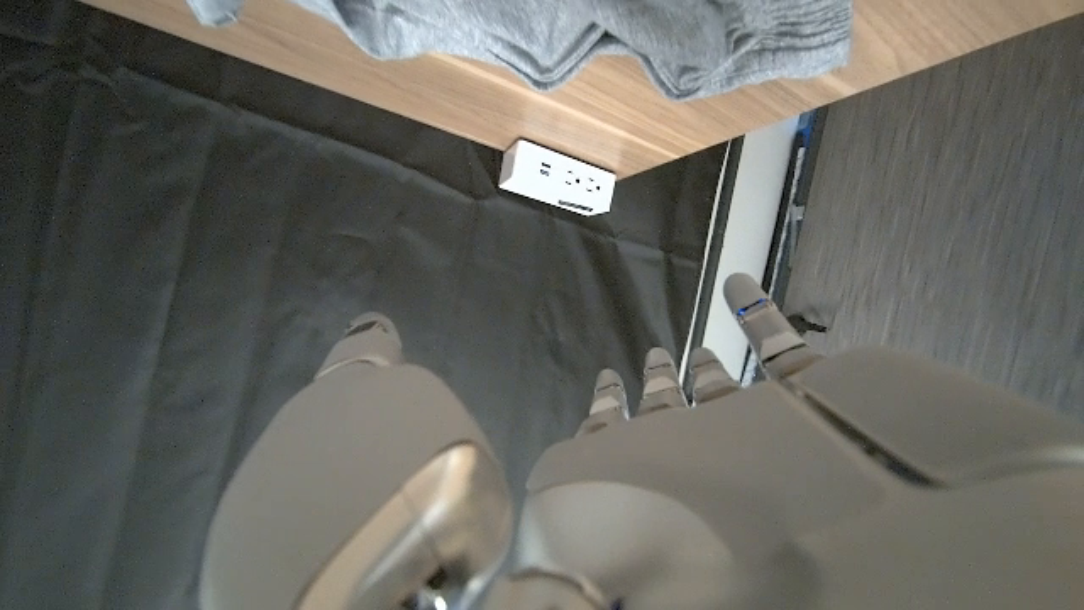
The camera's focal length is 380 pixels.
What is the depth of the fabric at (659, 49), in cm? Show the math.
Actual size ≈ 26.1 cm
Edge pixels: (365, 49), (847, 49)
Size in pixels = 847 − 365 = 482 px
Distance from the camera = focal length × actual size / size in pixels = 380 × 26.1 / 482 = 20.6 cm
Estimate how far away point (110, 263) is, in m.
0.39
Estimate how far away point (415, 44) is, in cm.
22.8
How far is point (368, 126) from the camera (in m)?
0.46
